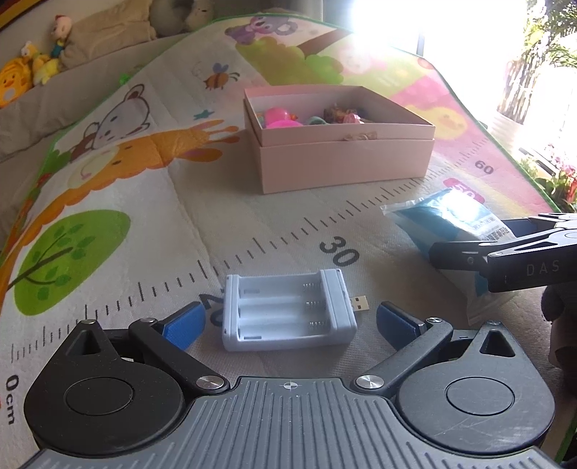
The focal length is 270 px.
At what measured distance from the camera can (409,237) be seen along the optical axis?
8.02 inches

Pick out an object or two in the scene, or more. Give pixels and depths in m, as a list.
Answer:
- white battery holder (289, 310): 0.147 m

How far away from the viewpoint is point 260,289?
0.512ft

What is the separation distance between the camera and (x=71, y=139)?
538 millimetres

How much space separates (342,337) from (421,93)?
1.680 ft

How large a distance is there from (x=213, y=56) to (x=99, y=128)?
34.6cm

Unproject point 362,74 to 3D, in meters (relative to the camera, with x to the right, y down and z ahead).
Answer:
(0.152, -0.330, 0.475)

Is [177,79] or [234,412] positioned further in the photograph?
[177,79]

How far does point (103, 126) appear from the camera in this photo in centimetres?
54.3

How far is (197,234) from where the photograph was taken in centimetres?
22.5

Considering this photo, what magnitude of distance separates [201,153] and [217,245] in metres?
0.18

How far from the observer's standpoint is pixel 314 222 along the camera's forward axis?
9.23 inches

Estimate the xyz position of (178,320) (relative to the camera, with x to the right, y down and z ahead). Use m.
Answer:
(-0.047, 0.037, 0.105)

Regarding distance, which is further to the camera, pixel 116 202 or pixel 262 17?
pixel 262 17

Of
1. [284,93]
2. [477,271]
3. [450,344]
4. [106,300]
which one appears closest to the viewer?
[450,344]

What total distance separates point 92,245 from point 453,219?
0.31 metres

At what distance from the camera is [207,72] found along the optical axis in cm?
51.4

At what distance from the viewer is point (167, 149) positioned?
35.9 centimetres
